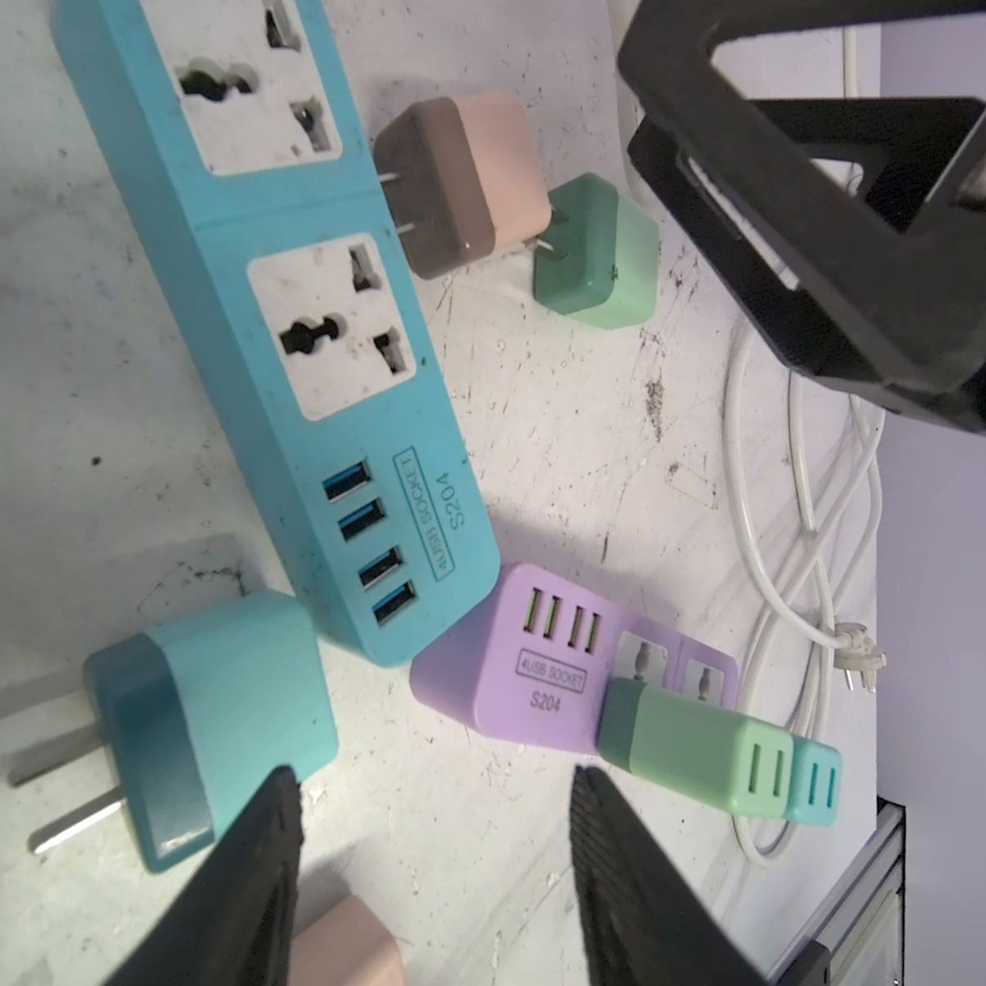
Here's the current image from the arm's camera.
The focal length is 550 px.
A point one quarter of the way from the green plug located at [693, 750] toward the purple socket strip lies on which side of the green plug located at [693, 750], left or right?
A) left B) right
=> A
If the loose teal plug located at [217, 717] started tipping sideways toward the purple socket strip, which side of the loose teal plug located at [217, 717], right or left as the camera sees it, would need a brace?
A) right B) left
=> A
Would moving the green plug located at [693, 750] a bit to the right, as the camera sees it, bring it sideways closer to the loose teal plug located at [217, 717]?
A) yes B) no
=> B
